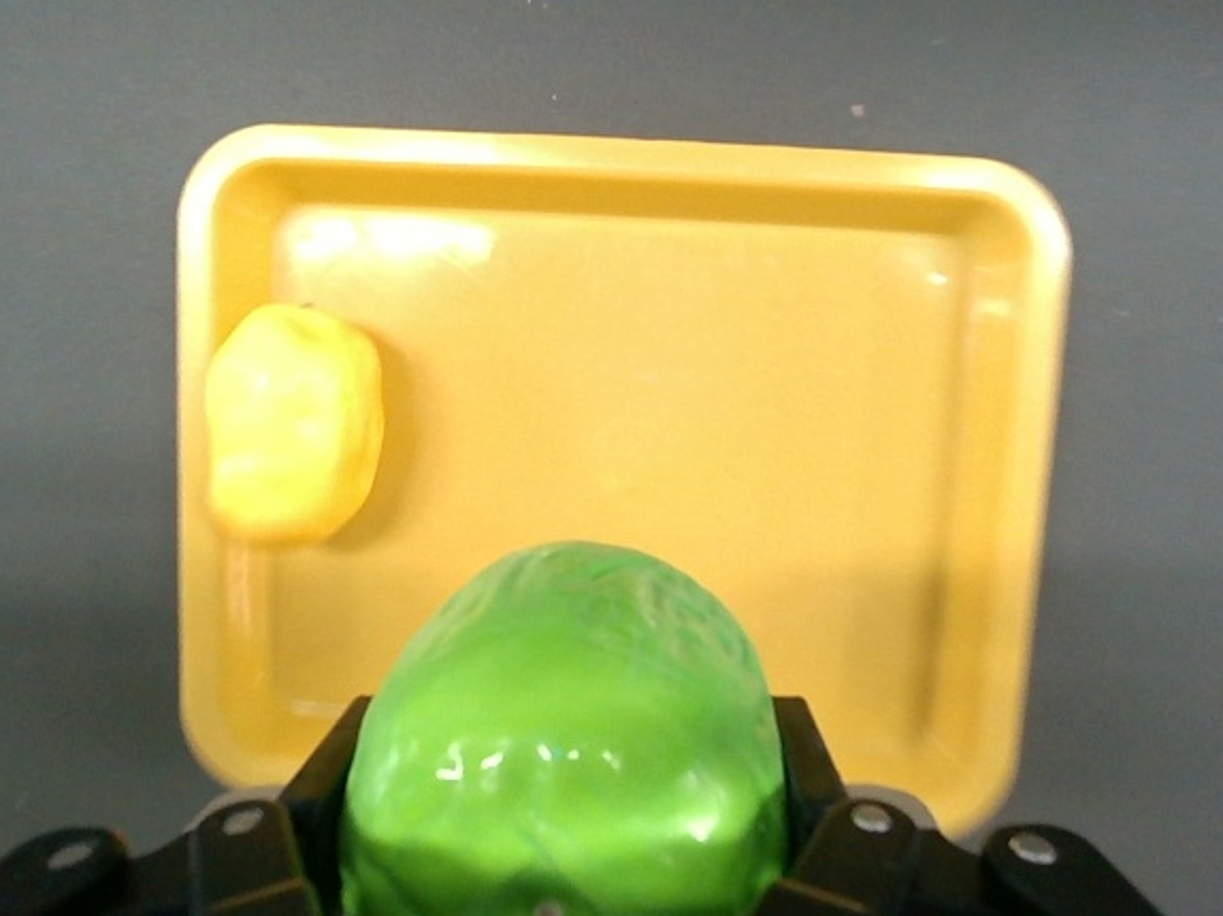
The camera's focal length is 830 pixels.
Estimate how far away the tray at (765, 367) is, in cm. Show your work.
Real size ≈ 33.2 cm
Edges: (179, 442), (1044, 501)
Apparent size = √((1044 − 179)² + (501 − 442)²) = 867 px
Distance = focal length × real size / apparent size = 830 × 33.2 / 867 = 31.8 cm
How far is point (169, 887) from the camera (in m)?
0.107
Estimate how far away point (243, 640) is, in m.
0.343
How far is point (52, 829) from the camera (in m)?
0.365
